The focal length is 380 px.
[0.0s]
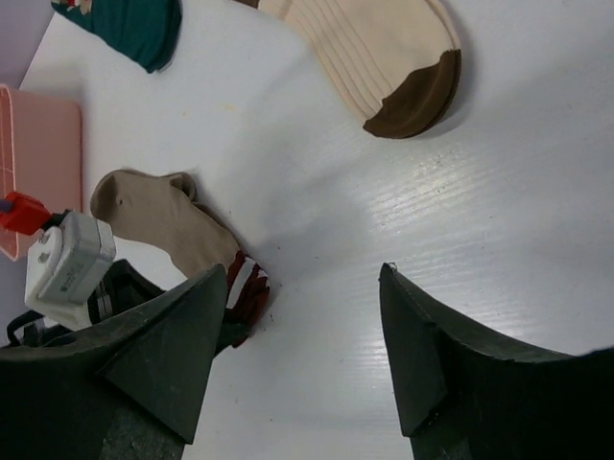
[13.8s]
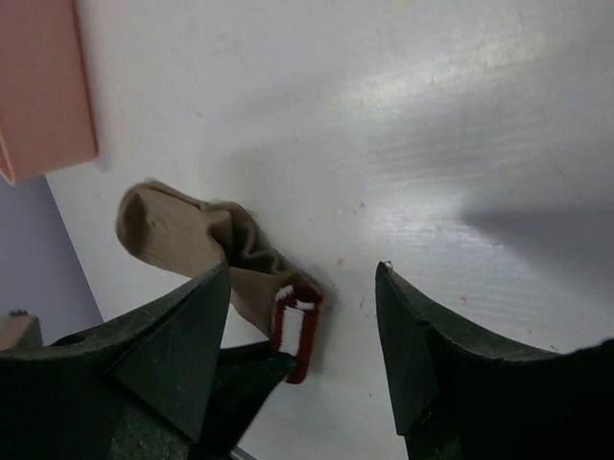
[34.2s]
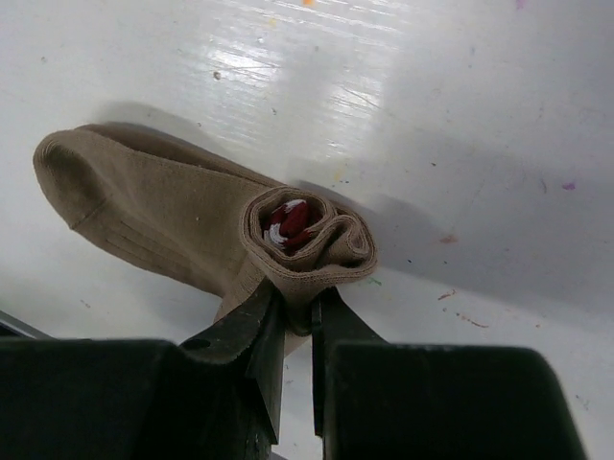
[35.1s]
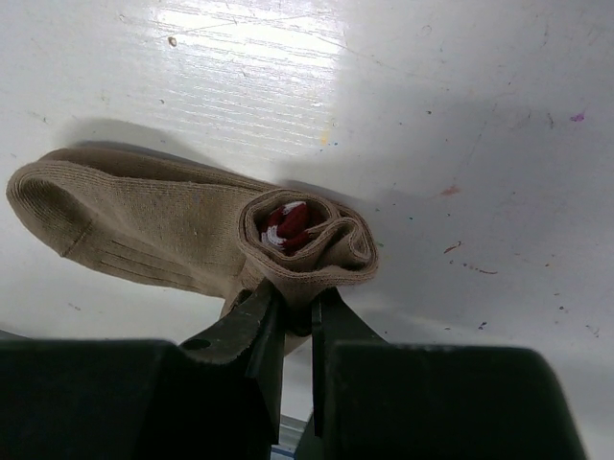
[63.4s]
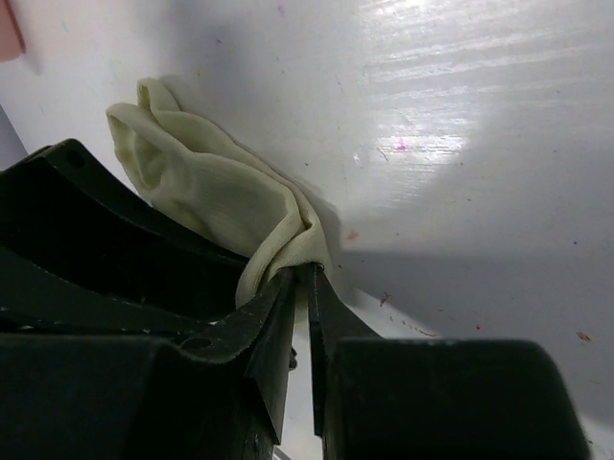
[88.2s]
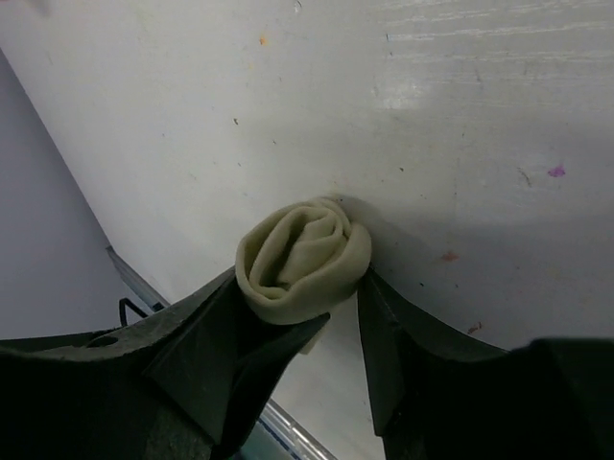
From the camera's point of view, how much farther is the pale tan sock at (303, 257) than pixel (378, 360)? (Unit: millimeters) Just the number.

28

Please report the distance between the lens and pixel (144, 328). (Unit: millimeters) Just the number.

86

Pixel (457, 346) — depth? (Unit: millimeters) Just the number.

73

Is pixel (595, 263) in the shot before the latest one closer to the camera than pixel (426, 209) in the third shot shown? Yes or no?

yes

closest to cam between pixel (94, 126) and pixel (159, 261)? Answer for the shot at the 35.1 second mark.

pixel (94, 126)

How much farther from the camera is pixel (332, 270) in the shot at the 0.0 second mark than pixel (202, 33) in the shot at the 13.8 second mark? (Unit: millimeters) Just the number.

48

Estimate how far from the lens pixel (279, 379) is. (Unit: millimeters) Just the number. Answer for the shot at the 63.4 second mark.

112

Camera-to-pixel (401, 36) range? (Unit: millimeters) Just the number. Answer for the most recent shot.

91

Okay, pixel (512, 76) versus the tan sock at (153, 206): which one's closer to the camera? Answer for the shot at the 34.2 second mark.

pixel (512, 76)

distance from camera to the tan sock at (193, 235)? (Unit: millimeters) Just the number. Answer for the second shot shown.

307

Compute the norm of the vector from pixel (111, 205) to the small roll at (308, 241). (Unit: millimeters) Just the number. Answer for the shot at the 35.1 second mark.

82

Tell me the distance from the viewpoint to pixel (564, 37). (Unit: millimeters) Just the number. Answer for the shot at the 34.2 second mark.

96

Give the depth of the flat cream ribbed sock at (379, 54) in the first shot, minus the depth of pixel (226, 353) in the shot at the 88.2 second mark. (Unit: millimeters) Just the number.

122

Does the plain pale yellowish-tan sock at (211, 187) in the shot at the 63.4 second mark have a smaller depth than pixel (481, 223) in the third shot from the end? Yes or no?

no

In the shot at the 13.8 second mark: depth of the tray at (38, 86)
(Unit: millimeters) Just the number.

342

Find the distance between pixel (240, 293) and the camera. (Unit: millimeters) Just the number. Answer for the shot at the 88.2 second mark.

133

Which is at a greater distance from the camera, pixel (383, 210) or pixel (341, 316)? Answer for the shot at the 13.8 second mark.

pixel (341, 316)

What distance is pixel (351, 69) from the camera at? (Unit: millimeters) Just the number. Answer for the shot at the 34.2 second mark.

119

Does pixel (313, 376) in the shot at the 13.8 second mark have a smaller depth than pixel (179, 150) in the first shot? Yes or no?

yes

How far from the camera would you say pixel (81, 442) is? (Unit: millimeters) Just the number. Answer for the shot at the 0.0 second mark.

64

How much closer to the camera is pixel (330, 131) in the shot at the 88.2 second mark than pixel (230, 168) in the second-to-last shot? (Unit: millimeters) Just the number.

30

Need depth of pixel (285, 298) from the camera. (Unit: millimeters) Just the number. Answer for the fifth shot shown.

120

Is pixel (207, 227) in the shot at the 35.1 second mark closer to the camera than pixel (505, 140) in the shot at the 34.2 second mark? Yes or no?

no

